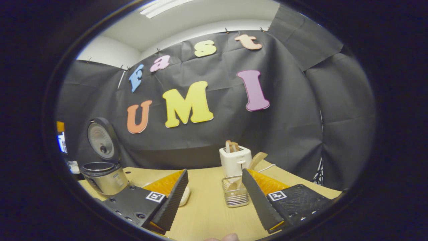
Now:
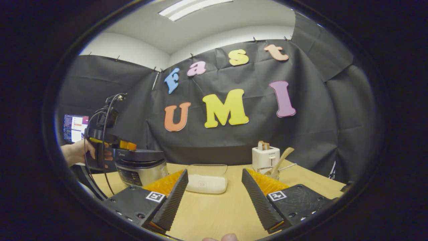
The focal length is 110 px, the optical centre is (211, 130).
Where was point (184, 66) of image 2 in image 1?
[149, 62]
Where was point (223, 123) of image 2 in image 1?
[185, 121]
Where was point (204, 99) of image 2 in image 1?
[164, 95]
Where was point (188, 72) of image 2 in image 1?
[151, 68]
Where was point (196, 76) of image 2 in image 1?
[158, 71]
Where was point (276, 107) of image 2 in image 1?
[245, 100]
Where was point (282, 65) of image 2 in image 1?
[254, 54]
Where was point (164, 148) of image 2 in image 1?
[130, 152]
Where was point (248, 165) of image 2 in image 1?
[218, 168]
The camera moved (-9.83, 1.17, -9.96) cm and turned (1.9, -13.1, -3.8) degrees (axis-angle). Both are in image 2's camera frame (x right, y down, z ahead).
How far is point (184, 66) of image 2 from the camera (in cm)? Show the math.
In image 1: (149, 62)
Lens distortion: too large to triangulate
Depth ~ 112.9 cm
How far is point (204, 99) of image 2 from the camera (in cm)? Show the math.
In image 1: (164, 95)
Lens distortion: too large to triangulate
Depth ~ 93.4 cm
